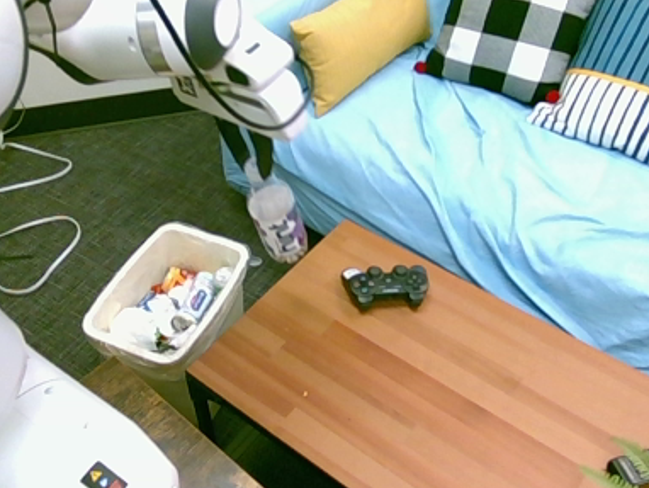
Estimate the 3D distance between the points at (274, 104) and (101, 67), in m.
0.187
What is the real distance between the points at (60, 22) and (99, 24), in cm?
20.7
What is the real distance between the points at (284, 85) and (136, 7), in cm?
18.7
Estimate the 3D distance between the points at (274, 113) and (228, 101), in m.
0.083
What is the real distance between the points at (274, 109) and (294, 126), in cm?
3.5
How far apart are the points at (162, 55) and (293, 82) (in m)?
0.171
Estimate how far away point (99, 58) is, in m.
0.626
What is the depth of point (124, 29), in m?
0.605
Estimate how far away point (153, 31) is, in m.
0.598
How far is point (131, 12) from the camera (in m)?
0.601
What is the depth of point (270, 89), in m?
0.718
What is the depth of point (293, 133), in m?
0.751
